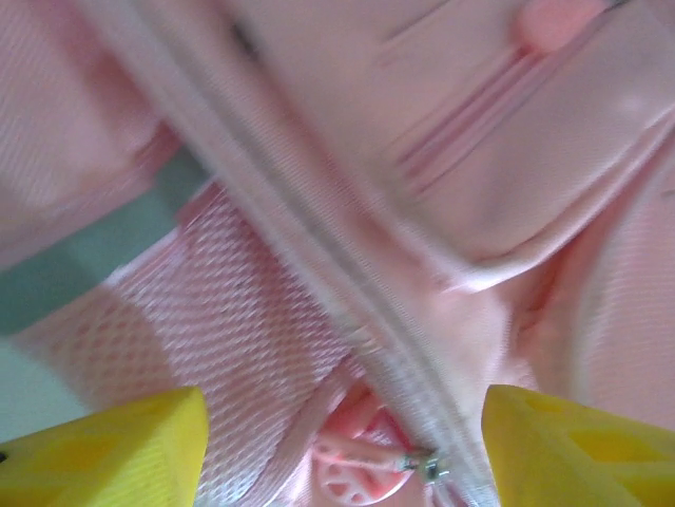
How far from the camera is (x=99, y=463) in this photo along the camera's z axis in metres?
0.062

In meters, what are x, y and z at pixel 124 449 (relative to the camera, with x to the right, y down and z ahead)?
(-0.034, 0.031, 0.065)

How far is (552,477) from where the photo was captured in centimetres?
6.1

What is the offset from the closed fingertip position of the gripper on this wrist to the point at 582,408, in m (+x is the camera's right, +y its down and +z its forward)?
(0.044, -0.006, -0.016)

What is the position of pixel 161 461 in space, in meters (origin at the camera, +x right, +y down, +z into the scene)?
(-0.030, 0.035, 0.069)

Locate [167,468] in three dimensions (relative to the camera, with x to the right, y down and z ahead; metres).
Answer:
(-0.029, 0.037, 0.070)

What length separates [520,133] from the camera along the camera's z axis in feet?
0.370

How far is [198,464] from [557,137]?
4.72 inches

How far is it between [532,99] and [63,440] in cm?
13.3

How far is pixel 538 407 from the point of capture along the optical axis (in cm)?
7.8

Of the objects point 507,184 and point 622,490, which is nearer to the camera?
point 622,490

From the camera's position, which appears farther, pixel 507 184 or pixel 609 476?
pixel 507 184

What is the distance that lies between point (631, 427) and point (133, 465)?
0.081 metres

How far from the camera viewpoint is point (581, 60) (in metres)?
0.117

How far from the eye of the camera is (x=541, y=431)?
0.069 metres

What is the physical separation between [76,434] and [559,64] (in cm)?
14.4

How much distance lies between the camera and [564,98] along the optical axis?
115 mm

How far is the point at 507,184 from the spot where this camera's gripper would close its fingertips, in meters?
0.071

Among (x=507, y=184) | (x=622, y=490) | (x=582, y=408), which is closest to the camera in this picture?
(x=622, y=490)

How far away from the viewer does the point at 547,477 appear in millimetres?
62

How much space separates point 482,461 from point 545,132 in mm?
94

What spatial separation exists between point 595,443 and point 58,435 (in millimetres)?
92

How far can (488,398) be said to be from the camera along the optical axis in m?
0.087

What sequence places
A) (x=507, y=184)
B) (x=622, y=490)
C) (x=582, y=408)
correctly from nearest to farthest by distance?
(x=622, y=490) → (x=582, y=408) → (x=507, y=184)
